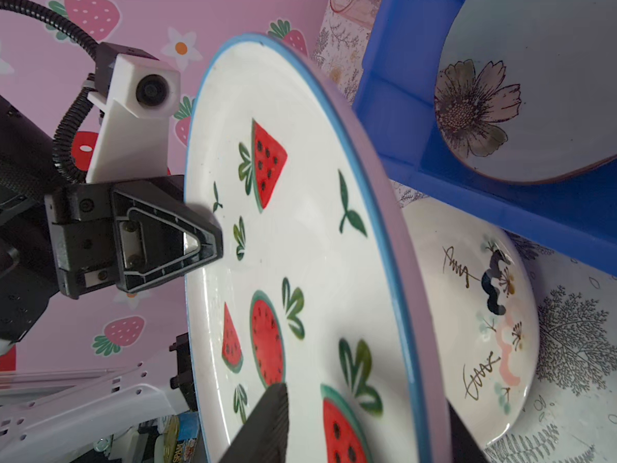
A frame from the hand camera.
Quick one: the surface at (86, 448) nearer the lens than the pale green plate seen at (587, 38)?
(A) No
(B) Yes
(A) No
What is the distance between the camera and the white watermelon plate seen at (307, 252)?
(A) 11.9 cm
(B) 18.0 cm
(A) 11.9 cm
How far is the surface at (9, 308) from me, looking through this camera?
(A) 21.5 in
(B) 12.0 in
(B) 12.0 in
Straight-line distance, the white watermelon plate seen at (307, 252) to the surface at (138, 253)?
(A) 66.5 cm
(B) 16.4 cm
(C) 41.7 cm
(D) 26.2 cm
(B) 16.4 cm
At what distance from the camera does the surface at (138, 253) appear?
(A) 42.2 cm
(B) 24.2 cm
(B) 24.2 cm
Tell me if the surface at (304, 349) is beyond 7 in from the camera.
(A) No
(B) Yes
(A) No
